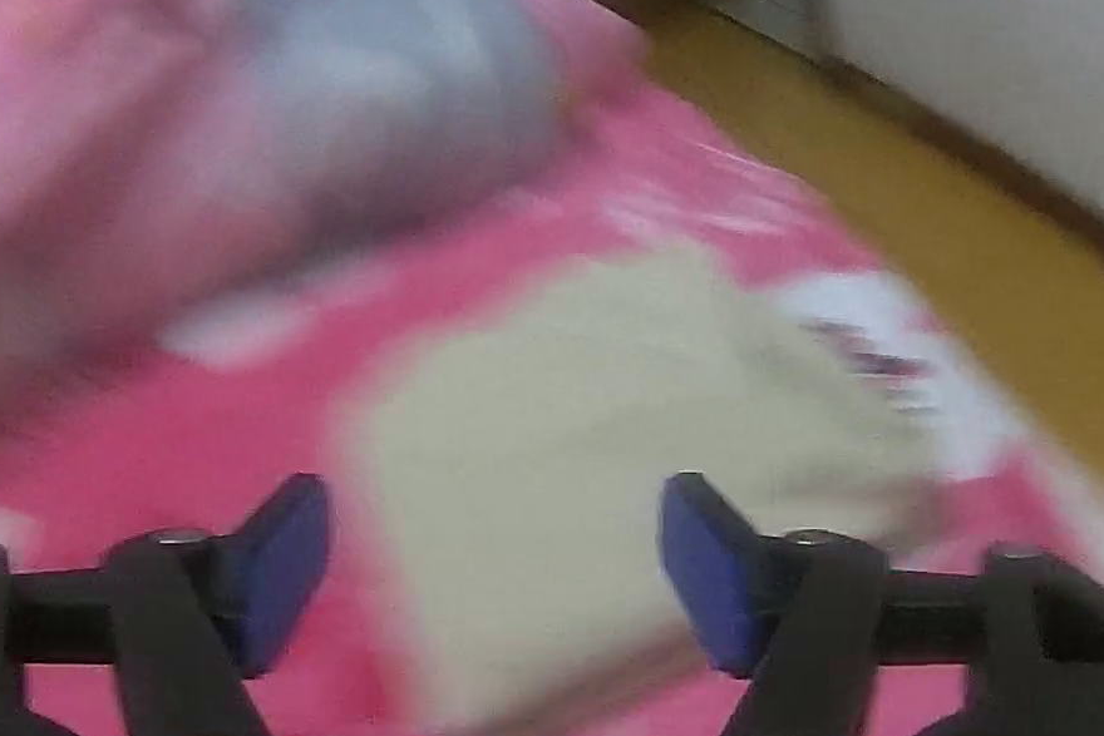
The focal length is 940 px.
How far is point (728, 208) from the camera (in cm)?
66.9
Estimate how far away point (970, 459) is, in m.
0.402
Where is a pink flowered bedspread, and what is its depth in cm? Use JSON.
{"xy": [244, 393], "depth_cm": 64.5}
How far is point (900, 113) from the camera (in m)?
1.685
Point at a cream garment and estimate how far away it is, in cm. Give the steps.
Position in the image: (516, 449)
Opposite edges: (401, 579), (833, 355)
Size in pixels = √((833 - 401)² + (579 - 355)²) = 487 px
Physical size ≈ 22.6 cm
Distance = focal length · physical size / size in pixels = 940 · 22.6 / 487 = 43.6 cm
